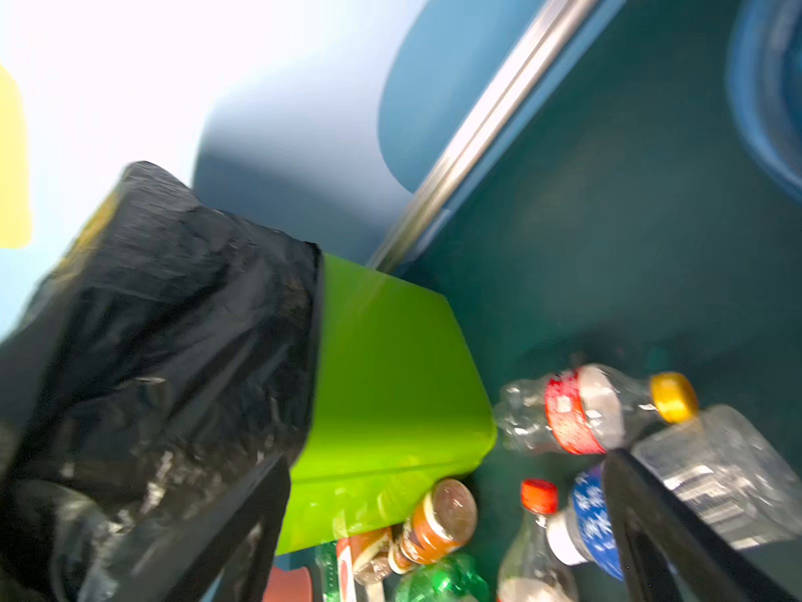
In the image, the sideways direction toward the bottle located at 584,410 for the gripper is right.
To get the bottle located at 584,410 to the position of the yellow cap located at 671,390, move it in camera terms 4 cm to the right, 2 cm up and 3 cm back.
